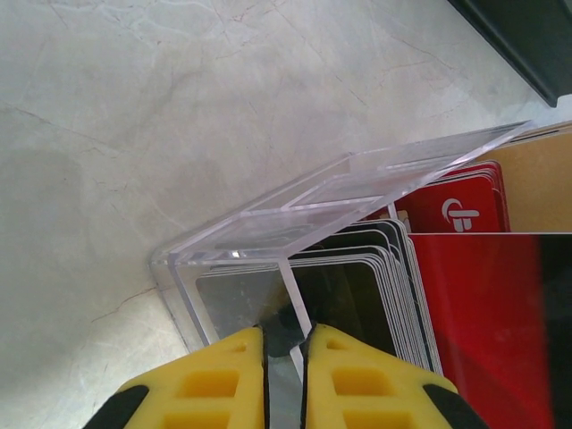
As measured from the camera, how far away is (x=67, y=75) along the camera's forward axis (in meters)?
0.09

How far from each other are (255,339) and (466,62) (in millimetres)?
214

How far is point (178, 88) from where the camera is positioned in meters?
0.11

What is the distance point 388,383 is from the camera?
0.211ft

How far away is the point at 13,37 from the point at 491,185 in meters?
0.13

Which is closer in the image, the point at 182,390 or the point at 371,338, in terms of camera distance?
the point at 182,390

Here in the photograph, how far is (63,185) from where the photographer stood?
0.09m

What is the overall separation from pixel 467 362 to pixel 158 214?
101 mm

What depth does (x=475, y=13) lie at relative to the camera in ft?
0.67

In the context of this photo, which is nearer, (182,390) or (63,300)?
(182,390)

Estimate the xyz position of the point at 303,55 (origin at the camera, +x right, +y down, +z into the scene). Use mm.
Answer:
(9, -63, 137)

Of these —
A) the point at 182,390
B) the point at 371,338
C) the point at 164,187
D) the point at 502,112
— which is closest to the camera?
the point at 182,390

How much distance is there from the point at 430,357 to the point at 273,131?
3.54 inches

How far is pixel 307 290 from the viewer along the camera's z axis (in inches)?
3.56

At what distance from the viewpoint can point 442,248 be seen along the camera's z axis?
0.305 feet

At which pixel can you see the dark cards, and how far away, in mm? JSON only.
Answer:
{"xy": [357, 290], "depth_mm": 83}

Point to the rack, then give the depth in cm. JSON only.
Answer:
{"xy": [357, 192], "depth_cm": 10.5}

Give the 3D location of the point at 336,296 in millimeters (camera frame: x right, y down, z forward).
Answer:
(14, 20, 87)

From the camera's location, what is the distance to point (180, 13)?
0.11m
